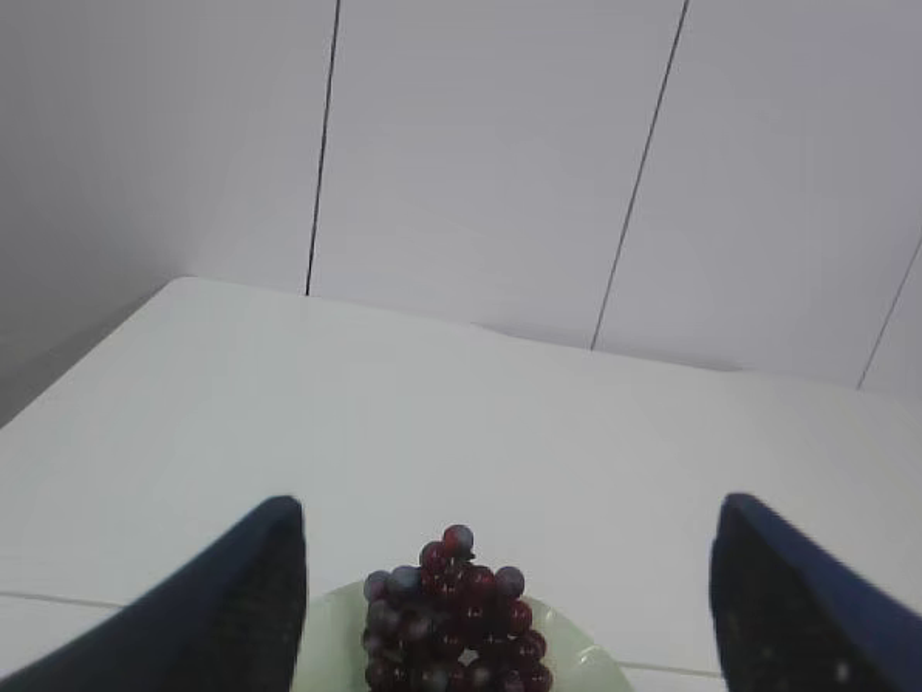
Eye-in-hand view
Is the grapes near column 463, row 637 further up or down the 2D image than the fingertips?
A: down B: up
A: down
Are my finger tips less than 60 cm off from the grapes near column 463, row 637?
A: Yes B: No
A: Yes
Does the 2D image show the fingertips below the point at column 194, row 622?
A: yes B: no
B: no
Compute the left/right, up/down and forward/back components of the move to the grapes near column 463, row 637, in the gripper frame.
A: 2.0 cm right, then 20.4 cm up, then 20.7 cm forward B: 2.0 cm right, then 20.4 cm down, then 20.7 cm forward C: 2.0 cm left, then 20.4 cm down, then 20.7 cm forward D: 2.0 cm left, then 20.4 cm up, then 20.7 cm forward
C: 2.0 cm left, then 20.4 cm down, then 20.7 cm forward
